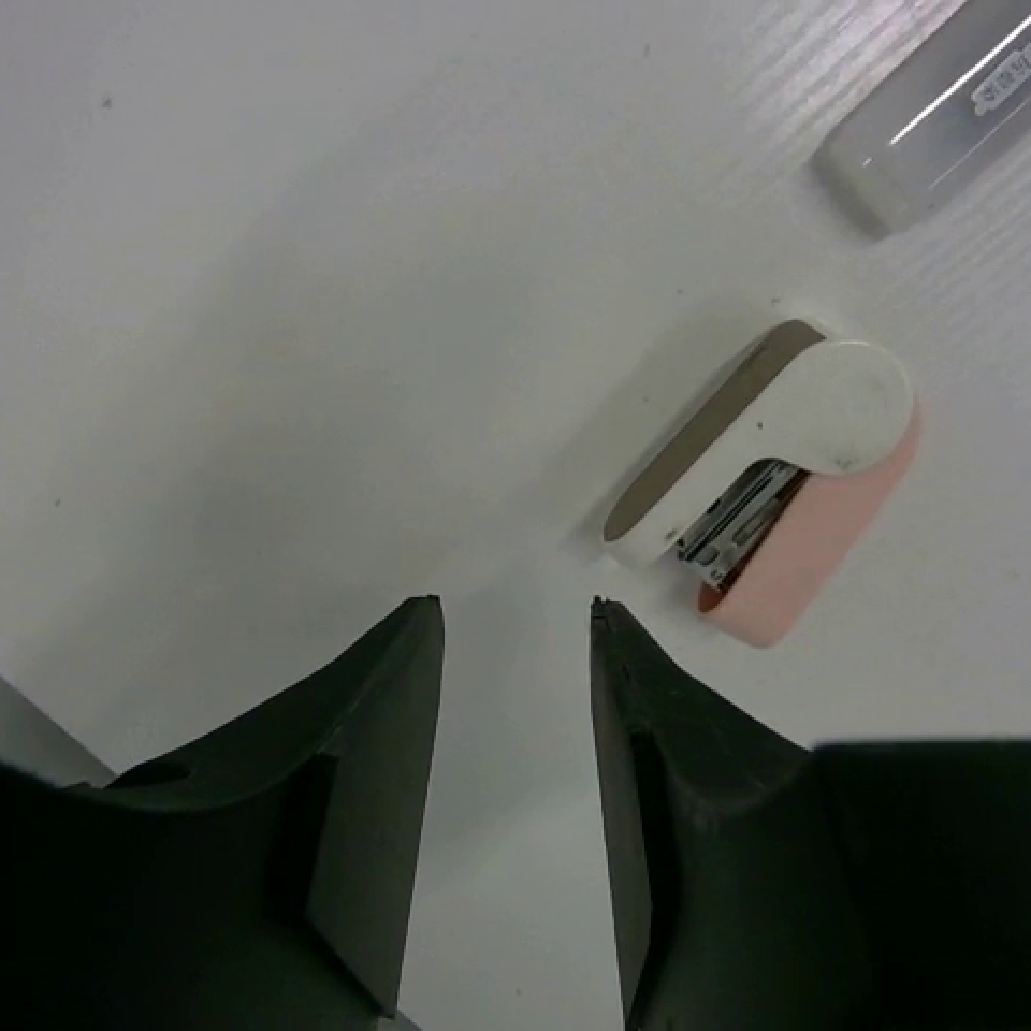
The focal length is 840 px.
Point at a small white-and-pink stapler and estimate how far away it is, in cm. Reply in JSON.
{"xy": [776, 486], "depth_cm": 16.1}
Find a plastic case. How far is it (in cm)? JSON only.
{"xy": [969, 97], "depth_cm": 15.2}
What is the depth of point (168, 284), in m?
0.179
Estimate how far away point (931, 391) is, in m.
0.173
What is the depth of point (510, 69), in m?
0.159
